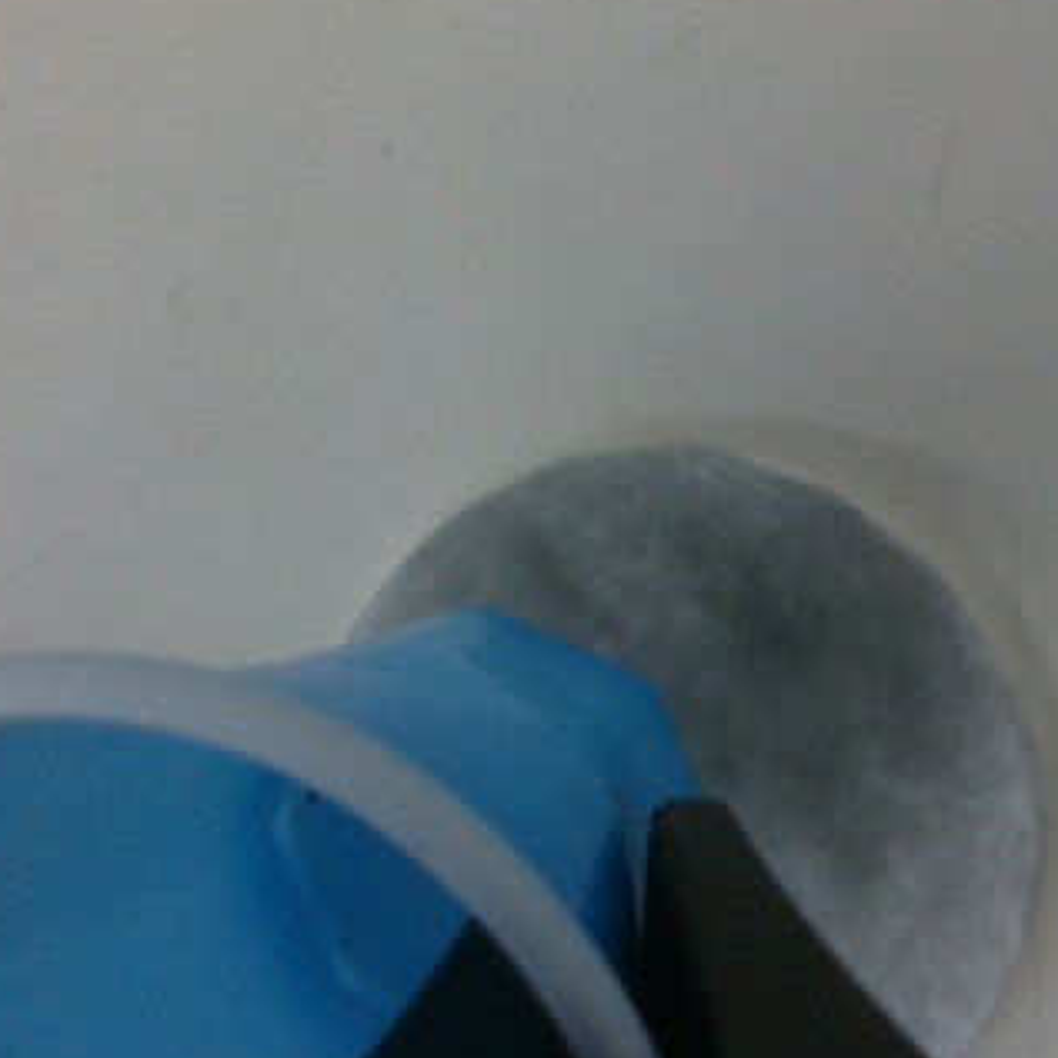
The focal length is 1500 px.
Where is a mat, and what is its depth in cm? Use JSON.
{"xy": [809, 675], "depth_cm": 17.4}
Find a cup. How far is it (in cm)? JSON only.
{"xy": [111, 896], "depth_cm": 15.2}
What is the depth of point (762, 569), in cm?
17.7
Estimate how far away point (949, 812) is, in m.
0.172
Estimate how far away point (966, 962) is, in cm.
17.1
